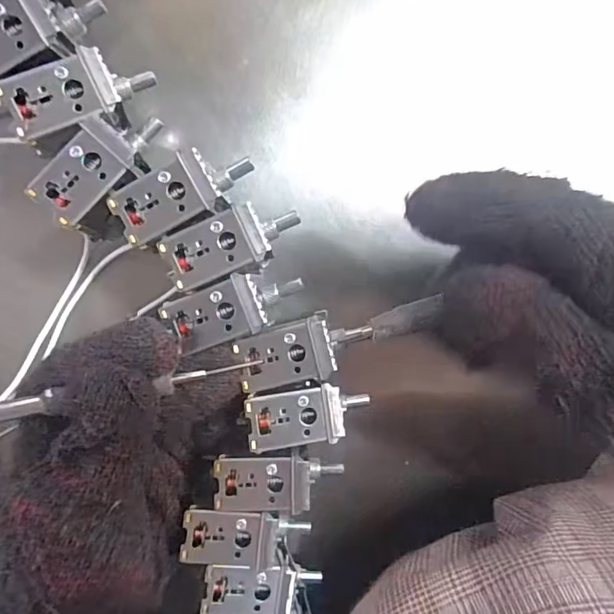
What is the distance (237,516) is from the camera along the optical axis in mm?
208

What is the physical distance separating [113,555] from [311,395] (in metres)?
0.09

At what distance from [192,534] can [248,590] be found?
0.116ft

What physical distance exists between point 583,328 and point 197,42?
14.70 inches

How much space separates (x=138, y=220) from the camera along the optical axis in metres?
0.19

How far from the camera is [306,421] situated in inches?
7.99

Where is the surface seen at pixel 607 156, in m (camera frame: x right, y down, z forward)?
(0.192, -0.096, 0.324)

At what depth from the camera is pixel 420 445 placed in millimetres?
287

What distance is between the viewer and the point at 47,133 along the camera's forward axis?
182mm

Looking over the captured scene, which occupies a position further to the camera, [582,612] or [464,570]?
[464,570]

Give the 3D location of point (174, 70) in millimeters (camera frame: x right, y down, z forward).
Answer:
(-106, -188, 404)

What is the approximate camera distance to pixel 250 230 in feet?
0.62

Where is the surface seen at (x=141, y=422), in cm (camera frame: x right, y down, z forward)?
(-5.9, 4.1, 18.2)

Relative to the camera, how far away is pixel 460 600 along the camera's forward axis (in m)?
0.18

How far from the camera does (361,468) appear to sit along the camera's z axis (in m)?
0.30

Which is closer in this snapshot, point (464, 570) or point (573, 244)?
point (573, 244)

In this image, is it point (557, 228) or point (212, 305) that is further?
point (212, 305)

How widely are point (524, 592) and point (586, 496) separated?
0.06 metres

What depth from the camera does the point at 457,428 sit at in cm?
27.7

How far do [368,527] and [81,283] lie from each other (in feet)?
0.66

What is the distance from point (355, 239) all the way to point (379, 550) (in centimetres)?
17.2
